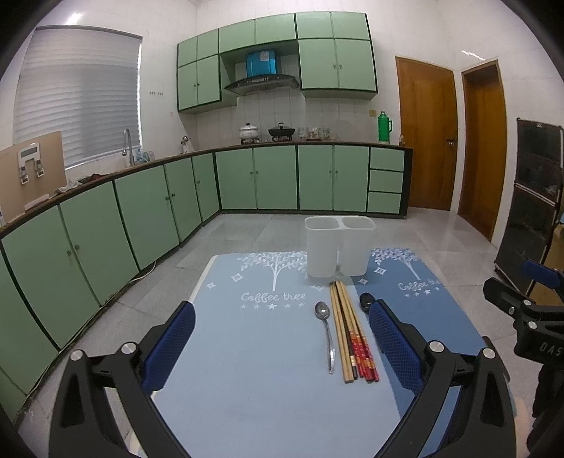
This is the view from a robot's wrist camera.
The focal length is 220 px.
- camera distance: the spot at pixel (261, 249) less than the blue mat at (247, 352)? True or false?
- false
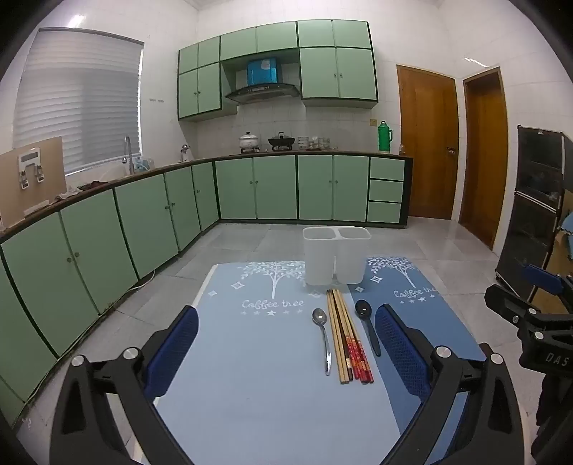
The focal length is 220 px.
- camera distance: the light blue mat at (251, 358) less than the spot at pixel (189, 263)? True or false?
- true
